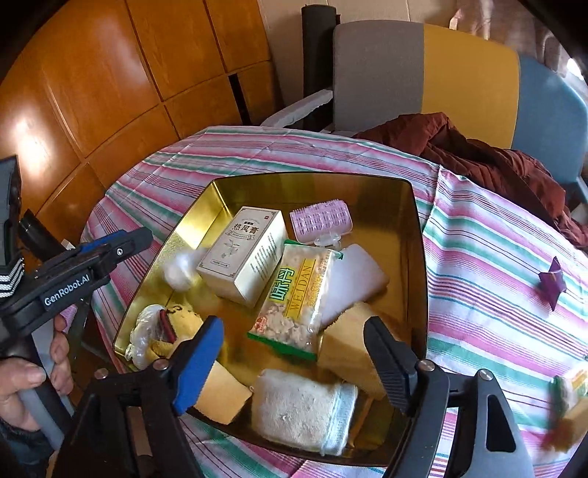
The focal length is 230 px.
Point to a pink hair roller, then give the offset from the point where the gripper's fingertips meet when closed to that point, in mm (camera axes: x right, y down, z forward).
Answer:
(321,219), offset (29, -77, 112)

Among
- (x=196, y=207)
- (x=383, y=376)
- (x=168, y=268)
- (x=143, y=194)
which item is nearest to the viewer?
(x=383, y=376)

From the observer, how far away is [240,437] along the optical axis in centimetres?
11.1

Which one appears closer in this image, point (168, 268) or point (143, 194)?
point (168, 268)

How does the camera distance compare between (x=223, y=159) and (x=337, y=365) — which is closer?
(x=337, y=365)

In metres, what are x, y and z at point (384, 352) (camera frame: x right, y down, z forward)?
(0.037, 0.038, 0.081)

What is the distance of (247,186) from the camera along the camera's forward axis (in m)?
0.306

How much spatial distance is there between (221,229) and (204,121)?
85.8 cm

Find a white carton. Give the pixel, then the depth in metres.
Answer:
(244, 253), 0.206 metres

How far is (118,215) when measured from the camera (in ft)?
1.451

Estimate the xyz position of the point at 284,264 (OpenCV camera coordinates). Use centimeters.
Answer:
(-0.7, 0.6, 20.2)

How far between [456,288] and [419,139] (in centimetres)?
36.5

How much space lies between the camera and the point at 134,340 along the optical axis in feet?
0.598

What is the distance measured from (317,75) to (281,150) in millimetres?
723

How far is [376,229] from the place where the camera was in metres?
0.258

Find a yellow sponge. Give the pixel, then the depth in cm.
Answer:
(349, 349), 13.4 cm

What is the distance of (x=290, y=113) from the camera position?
2.068 feet

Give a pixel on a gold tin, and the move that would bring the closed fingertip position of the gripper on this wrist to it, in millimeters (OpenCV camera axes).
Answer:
[417, 235], offset (114, -57, 56)

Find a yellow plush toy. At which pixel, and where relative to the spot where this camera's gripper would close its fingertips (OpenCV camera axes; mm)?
[172,327], offset (-106, 24, 41)

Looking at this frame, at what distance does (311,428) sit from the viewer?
4.37 inches

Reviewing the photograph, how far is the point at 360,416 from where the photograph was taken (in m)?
0.149

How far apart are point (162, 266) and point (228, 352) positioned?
0.129m

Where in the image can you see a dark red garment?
(477,154)
